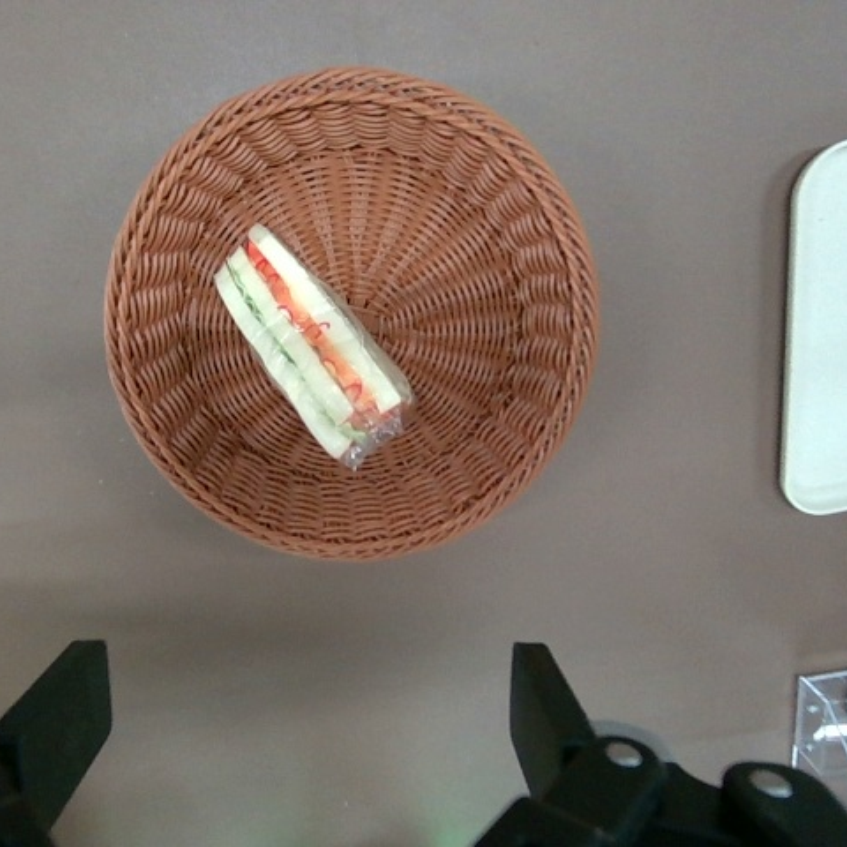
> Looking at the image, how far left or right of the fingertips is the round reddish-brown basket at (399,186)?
0.034 m right or so.
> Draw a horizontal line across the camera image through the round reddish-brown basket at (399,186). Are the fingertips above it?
No.
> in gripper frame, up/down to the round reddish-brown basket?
You need 0.158 m up.
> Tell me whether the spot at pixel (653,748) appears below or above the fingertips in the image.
The spot at pixel (653,748) appears below the fingertips in the image.
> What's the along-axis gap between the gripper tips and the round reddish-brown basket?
0.284 m along the approach axis.
